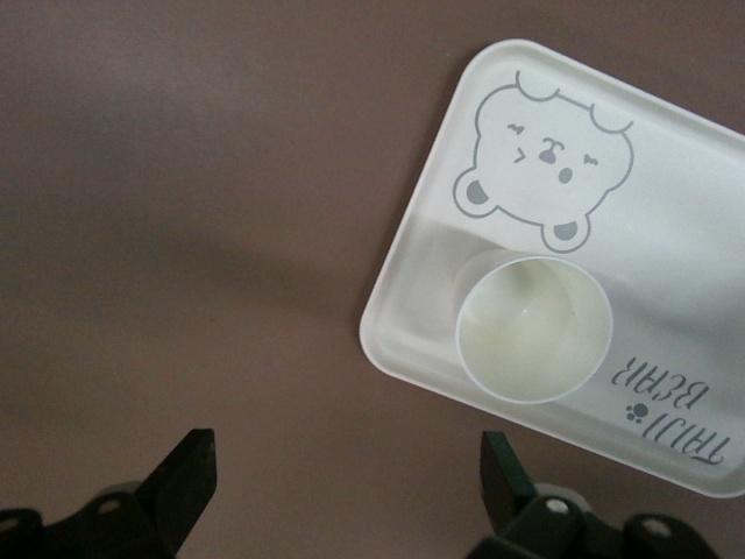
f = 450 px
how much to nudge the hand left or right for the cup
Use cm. 11.5 right
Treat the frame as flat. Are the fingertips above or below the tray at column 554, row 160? Below
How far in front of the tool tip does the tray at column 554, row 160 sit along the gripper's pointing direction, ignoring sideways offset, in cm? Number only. 12.8
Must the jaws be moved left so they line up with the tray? No
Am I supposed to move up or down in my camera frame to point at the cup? up
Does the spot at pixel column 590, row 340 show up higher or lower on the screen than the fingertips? Higher
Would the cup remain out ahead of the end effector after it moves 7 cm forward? Yes
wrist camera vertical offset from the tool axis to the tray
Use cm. 12.9 up
